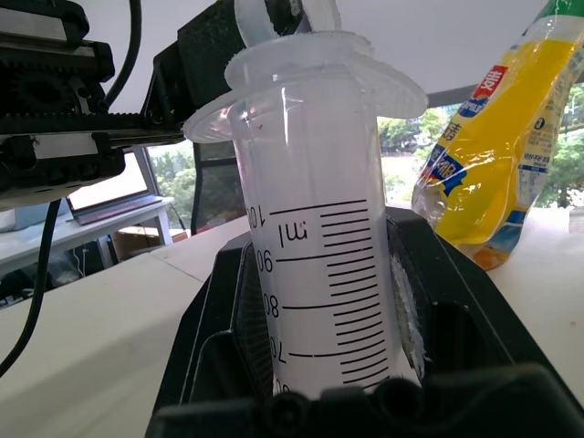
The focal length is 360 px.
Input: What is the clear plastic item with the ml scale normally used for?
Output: Measuring and dispensing liquids
Input: Distance of the point at <397, 86> from the lens (inches)? Round it.
Output: 3 in
Input: distance the point at <377, 340> and the point at <397, 86>
(in inches) Round it.
Output: 2 in
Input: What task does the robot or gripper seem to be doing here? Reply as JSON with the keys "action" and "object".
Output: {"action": "gripping or handling", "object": "large clear plastic syringe"}
Input: What is the distance between the camera and the syringe at <309, 220> (inches)? Round it.
Output: 3 in
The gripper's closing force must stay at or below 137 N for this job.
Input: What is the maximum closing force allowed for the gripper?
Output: 137 N
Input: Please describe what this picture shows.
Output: A large clear plastic syringe with a ml scale is held upright between black gripper jaws above a white table, with a bottle of yellow liquid to the right and a laptop on a desk in the background.
